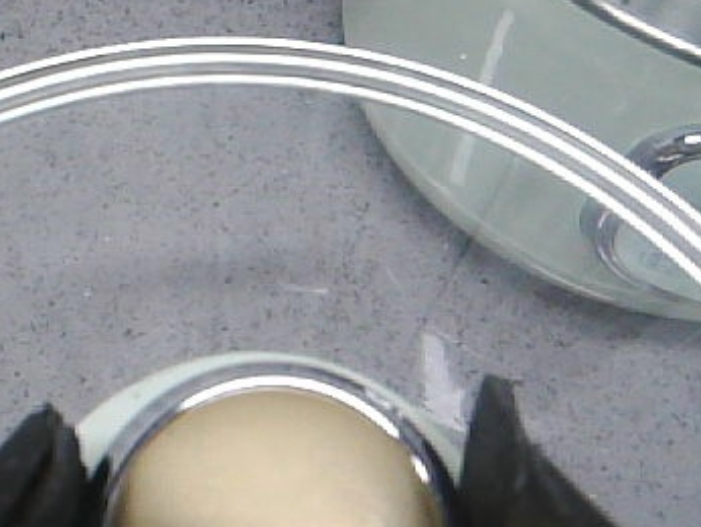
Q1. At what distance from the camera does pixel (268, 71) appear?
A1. 188 mm

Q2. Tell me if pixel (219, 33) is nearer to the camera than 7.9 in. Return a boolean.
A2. false

